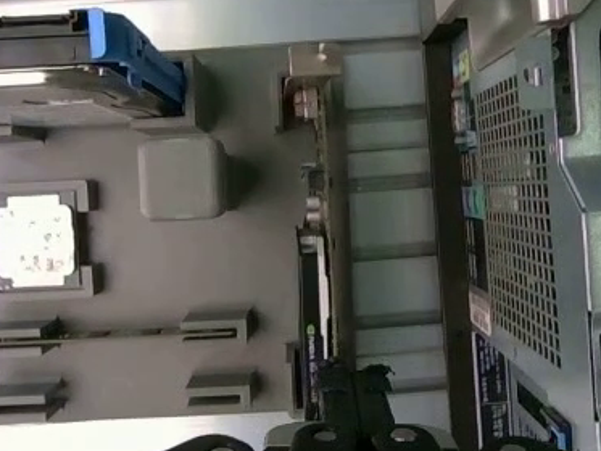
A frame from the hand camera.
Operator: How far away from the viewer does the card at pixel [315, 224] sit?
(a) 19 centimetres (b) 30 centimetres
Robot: (b)
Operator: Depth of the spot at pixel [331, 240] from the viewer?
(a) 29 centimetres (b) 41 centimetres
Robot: (a)
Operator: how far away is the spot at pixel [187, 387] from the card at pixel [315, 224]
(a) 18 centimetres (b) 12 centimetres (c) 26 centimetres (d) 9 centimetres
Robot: (b)
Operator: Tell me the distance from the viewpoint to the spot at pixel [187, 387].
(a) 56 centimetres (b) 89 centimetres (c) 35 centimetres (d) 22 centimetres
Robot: (c)
